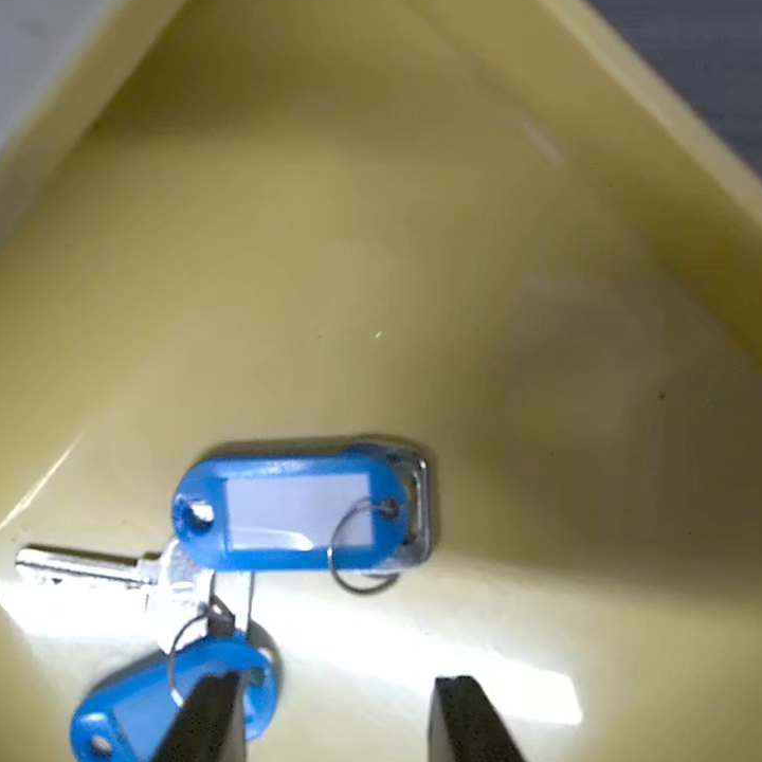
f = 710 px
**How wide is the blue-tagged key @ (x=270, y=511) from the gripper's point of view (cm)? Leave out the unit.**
2.3

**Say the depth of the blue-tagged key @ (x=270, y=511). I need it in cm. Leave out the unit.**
14.5

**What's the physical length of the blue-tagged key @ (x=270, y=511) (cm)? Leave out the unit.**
5.4

